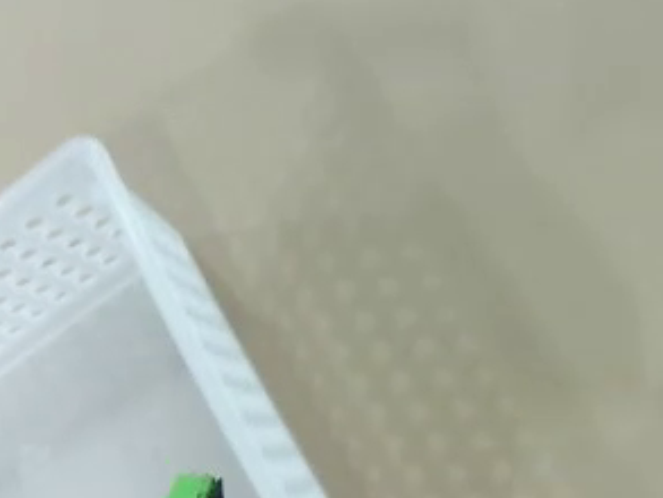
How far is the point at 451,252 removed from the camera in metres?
0.273

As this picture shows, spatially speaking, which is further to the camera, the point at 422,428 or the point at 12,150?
the point at 12,150

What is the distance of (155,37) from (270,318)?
0.399 feet

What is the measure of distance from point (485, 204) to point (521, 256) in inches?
0.85

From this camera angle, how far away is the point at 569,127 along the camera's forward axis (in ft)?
0.889

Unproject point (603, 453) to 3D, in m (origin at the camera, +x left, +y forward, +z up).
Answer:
(-0.087, 0.250, -0.067)

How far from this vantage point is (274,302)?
28.3 centimetres

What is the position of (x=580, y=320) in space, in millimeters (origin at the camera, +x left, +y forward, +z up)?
(-81, 259, -24)

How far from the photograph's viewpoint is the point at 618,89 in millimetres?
269

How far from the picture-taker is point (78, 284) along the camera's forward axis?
286 millimetres

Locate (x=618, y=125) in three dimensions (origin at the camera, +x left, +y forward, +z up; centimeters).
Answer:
(-9.8, 26.7, 4.3)

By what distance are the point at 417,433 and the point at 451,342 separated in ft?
0.106

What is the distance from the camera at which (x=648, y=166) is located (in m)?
0.263

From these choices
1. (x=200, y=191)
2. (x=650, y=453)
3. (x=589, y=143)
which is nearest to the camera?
(x=650, y=453)

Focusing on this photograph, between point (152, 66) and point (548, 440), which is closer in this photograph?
point (548, 440)

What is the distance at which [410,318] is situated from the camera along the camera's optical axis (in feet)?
0.892

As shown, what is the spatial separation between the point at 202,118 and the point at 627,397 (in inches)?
7.13

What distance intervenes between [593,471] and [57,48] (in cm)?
26.4

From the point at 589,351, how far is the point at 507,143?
0.076 metres

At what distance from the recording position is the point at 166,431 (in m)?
0.284

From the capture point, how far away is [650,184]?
0.261 metres

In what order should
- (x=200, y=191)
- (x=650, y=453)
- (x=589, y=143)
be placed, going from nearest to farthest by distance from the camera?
(x=650, y=453)
(x=589, y=143)
(x=200, y=191)
